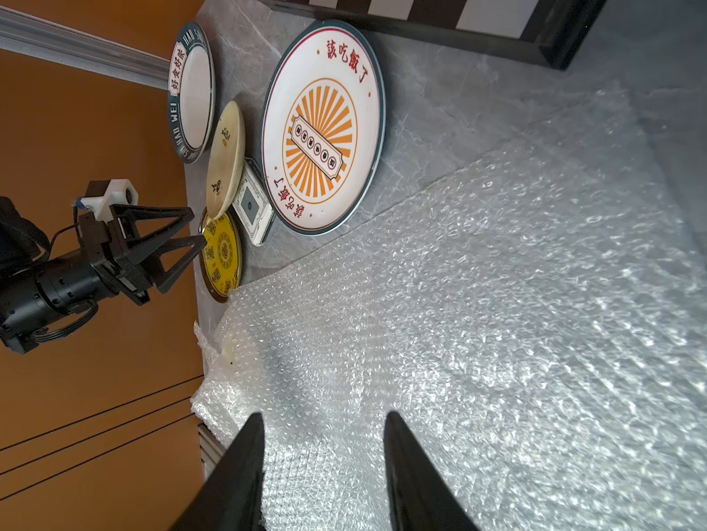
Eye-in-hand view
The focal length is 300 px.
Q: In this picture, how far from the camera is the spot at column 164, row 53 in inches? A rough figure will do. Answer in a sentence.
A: By my estimate, the spot at column 164, row 53 is 22 inches from the camera.
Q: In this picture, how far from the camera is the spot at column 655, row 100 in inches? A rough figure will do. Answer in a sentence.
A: By my estimate, the spot at column 655, row 100 is 6 inches from the camera.
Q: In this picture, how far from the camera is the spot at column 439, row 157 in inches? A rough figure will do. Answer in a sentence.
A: By my estimate, the spot at column 439, row 157 is 9 inches from the camera.
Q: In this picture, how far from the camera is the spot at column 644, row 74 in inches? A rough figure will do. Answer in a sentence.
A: By my estimate, the spot at column 644, row 74 is 6 inches from the camera.
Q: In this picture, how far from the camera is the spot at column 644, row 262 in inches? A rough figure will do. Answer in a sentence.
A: By my estimate, the spot at column 644, row 262 is 6 inches from the camera.
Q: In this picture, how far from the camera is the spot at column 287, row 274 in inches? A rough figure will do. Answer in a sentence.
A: By my estimate, the spot at column 287, row 274 is 14 inches from the camera.
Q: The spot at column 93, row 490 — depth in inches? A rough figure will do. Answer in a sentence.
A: The depth of the spot at column 93, row 490 is 20 inches.
